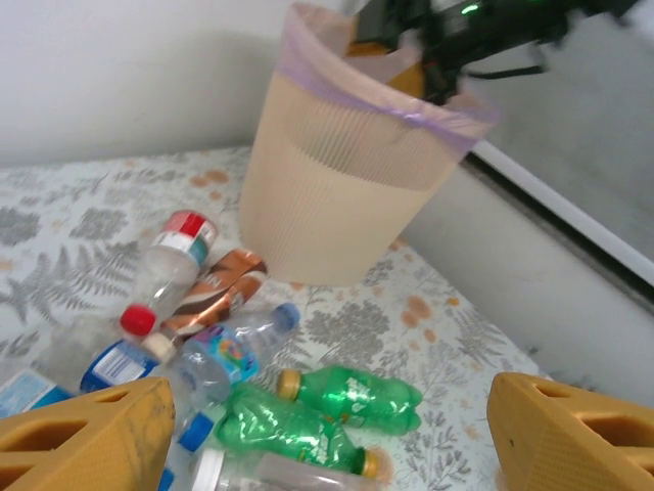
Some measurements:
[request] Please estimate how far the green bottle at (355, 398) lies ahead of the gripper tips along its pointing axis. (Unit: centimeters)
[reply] ~23.4 centimeters.
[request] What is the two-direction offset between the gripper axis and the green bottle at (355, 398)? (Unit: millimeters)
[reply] Right by 29 millimeters, down by 244 millimeters.
